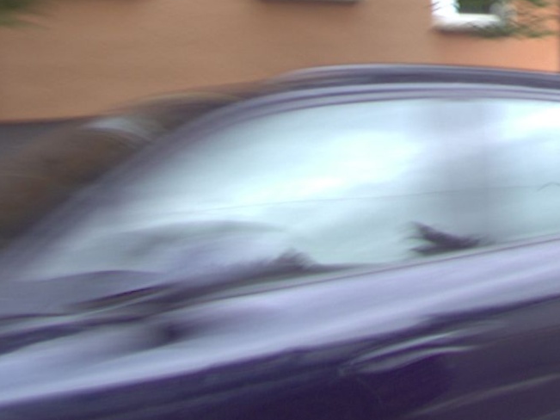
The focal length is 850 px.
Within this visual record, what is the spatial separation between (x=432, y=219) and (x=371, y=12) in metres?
6.34

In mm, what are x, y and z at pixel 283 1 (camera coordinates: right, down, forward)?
(26, -2192, 9428)

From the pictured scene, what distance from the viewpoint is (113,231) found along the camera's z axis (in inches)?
138

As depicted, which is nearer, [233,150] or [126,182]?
[126,182]

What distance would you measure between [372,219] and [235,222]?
66 cm

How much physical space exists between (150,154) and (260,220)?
1518 mm

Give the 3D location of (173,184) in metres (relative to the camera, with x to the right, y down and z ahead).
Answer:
(-0.23, -0.06, 2.06)

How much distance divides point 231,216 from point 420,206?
92cm

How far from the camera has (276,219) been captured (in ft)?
12.0

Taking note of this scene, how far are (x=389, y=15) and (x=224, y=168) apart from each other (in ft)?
27.8

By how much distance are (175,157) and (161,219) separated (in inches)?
71.6

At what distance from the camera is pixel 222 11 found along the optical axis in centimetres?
909

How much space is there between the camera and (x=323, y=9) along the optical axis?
31.7 ft

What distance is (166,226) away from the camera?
3.68m

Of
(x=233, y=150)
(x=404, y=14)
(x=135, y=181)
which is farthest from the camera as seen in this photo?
(x=404, y=14)

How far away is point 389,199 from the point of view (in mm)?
4122

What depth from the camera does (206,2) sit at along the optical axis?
8.99m

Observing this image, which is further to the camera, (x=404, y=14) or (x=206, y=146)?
(x=404, y=14)

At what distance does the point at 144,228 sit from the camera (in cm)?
365

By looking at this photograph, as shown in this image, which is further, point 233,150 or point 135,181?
point 233,150

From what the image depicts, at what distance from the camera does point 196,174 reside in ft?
6.63

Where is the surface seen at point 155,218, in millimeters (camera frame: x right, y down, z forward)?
(-493, 25, 3740)

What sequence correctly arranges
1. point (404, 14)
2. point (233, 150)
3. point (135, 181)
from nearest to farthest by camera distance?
point (135, 181)
point (233, 150)
point (404, 14)
